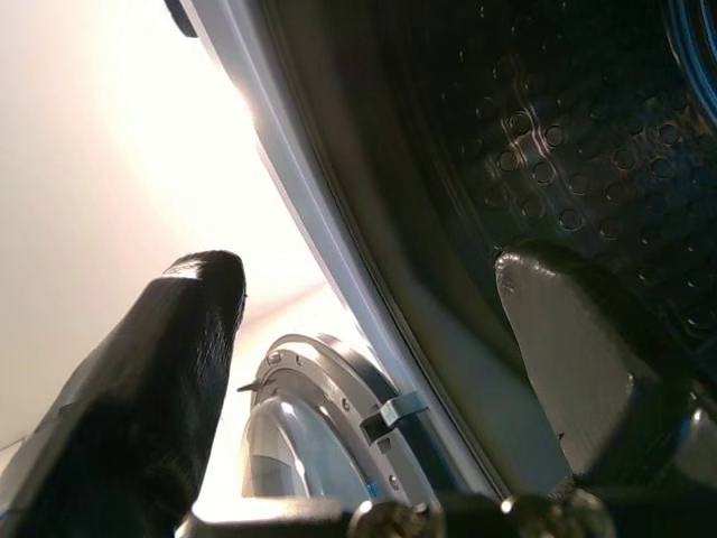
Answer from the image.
Q1. How far away from the viewer does point (x=536, y=172) sit? No need to be exact.
A1. Around 50 cm

Q2. Give me the depth of point (x=646, y=75). No need to be exact.
A2. Around 50 cm

Q3. Which of point (x=523, y=263) and point (x=428, y=89) is at the front, depth-wise?
A3. Point (x=523, y=263)

Q4. What's the camera's distance to point (x=454, y=148)? No need to be exact.
A4. Around 46 cm

Q5. Let me check the distance from point (x=454, y=148) to point (x=523, y=263). No need to be exact.
A5. Around 40 cm

Q6. I need the depth offset of point (x=309, y=237) relative to point (x=573, y=331), please. No need to be exact.
A6. Around 27 cm

